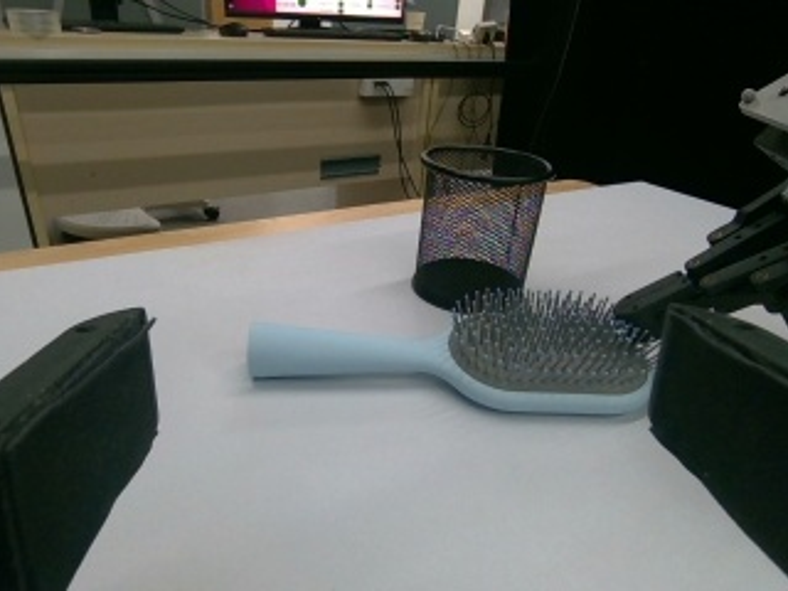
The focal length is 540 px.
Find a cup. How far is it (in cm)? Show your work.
Pixel: (483, 178)
Edge pixels: (421, 224), (534, 233)
Apparent span = √((534 - 421)² + (233 - 224)²) = 113 px
Real span ≈ 7.5 cm
Depth = focal length · real span / apparent span = 540 · 7.5 / 113 = 35.8 cm
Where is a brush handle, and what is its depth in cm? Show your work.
Pixel: (289, 350)
Edge pixels: (249, 349), (427, 349)
Apparent span = 427 - 249 = 178 px
Real span ≈ 9.7 cm
Depth = focal length · real span / apparent span = 540 · 9.7 / 178 = 29.4 cm
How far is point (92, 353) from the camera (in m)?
0.076
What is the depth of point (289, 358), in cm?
28.8
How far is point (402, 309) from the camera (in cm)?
37.7
